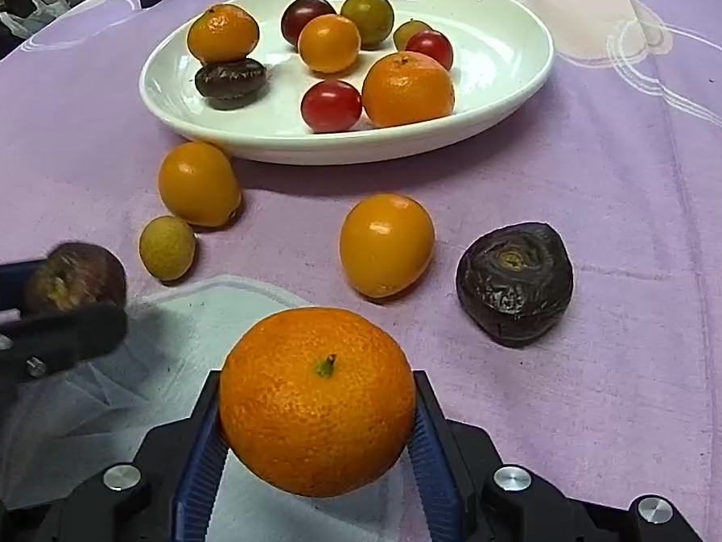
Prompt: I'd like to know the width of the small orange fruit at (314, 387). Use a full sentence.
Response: The real-world width of the small orange fruit at (314, 387) is close to 4.2cm.

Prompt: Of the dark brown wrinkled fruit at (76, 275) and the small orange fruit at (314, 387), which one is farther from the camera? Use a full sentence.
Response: Of the small orange fruit at (314, 387) and the dark brown wrinkled fruit at (76, 275), the camera is farther from the dark brown wrinkled fruit.

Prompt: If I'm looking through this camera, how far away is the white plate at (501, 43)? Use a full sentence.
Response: From where the picture was taken, the white plate at (501, 43) is about 29.3cm away.

